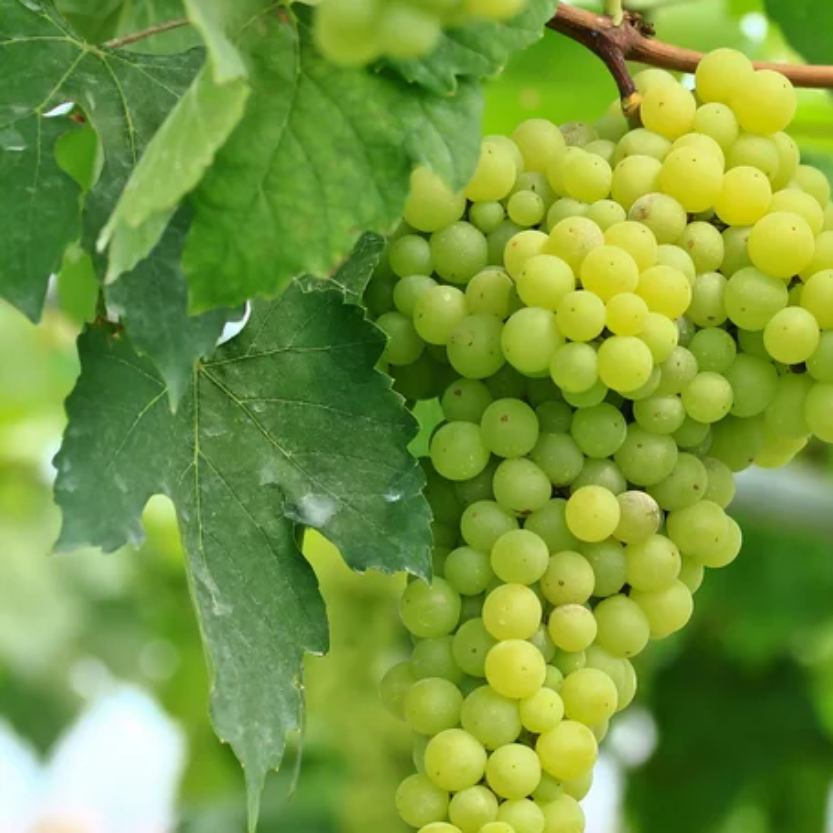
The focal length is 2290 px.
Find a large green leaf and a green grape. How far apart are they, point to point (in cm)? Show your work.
Large green leaf: pixel (251, 487), depth ≈ 59.2 cm
Green grape: pixel (621, 627), depth ≈ 59.7 cm
Offset in the image plane ≈ 10.3 cm
Depth offset = 59.7 − 59.2 = 0.5 cm
Total distance = √(offset in the image plane² + depth offset²) = √(10.3² + 0.5²) = 10.3 cm
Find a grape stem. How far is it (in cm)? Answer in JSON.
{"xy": [689, 59], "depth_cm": 64.9}
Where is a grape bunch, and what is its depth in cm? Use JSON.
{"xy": [601, 438], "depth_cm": 59.7}
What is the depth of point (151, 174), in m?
0.50
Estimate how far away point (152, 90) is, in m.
0.58
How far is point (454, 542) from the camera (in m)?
0.61
